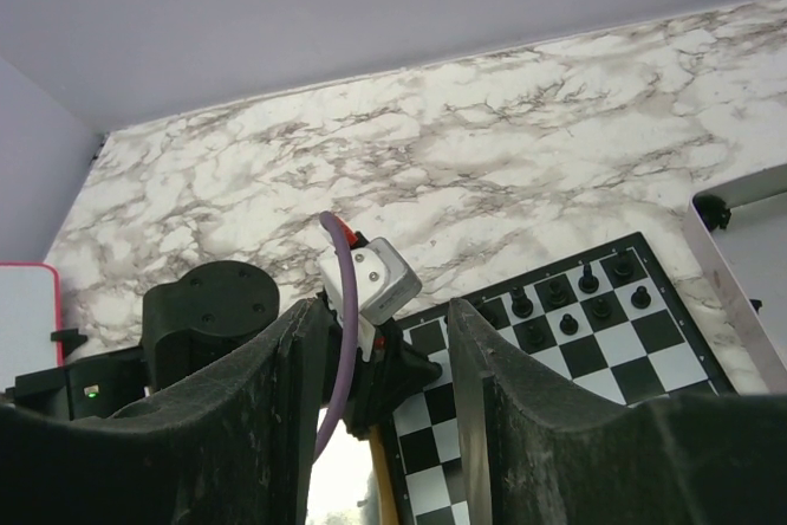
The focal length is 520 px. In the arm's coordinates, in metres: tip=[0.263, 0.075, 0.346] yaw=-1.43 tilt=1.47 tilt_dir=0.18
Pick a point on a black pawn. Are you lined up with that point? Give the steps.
Black pawn: at (638, 299)
Where the gripper would land, going straight down: (538, 486)
Error right in the image: about 0.107 m
Error up in the image: about 0.135 m
Image right, in the arm's axes = (cos(yaw), sin(yaw)) = (cos(-1.43), sin(-1.43)) = (0.140, -0.990)
Image up, in the arm's axes = (-sin(yaw), cos(yaw)) = (0.990, 0.140)
Move = error right * image right + error up * image up = 0.107 * (0.140, -0.990) + 0.135 * (0.990, 0.140) = (0.149, -0.087) m
Goal = tip + move = (0.263, 0.075) + (0.149, -0.087) = (0.412, -0.012) m
Length of the move = sqrt(0.149^2 + (-0.087)^2) = 0.173 m
Lined up (within 0.02 m)? 0.173 >= 0.02, so no
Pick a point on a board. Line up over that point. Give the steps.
Board: at (635, 356)
Where the gripper would land, going straight down: (538, 486)
Error right in the image: about 0.094 m
Error up in the image: about 0.090 m
Image right, in the arm's axes = (cos(yaw), sin(yaw)) = (cos(-1.43), sin(-1.43)) = (0.140, -0.990)
Image up, in the arm's axes = (-sin(yaw), cos(yaw)) = (0.990, 0.140)
Move = error right * image right + error up * image up = 0.094 * (0.140, -0.990) + 0.090 * (0.990, 0.140) = (0.102, -0.080) m
Goal = tip + move = (0.263, 0.075) + (0.102, -0.080) = (0.365, -0.005) m
Length of the move = sqrt(0.102^2 + (-0.080)^2) = 0.130 m
Lined up before moving (within 0.02 m)? 0.130 >= 0.02, so no
